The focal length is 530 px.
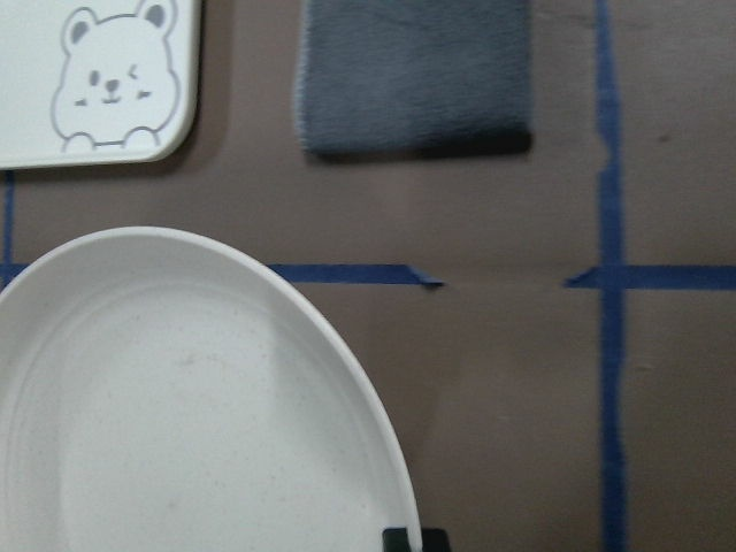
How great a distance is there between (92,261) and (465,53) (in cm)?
20.1

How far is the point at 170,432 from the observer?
19.9 centimetres

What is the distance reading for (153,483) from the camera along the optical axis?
0.668ft

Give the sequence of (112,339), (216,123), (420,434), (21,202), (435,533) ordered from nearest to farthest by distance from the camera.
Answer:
(435,533) < (112,339) < (420,434) < (216,123) < (21,202)

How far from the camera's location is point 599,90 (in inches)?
9.84

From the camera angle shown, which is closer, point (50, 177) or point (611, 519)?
point (611, 519)

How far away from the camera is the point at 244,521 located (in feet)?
0.616

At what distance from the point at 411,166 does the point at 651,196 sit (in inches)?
4.52

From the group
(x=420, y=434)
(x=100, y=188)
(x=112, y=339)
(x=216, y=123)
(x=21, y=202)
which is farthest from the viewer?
(x=21, y=202)

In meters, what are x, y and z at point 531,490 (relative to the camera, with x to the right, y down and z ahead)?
(0.078, 0.103, 0.253)

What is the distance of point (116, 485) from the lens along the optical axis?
21.1 centimetres

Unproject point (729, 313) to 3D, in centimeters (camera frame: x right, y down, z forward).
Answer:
(15.6, 1.7, 22.9)

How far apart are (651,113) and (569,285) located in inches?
3.41

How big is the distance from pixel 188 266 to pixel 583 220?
178mm

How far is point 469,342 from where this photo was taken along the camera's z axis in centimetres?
26.6

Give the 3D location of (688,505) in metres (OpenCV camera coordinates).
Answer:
(0.140, 0.101, 0.231)

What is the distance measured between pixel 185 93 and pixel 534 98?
0.207 meters

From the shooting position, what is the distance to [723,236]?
0.230 metres

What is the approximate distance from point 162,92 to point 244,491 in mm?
257

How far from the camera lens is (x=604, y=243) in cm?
24.6

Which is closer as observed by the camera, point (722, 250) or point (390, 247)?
point (722, 250)

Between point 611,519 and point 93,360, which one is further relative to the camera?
point 611,519

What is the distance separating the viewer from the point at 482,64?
0.268 metres
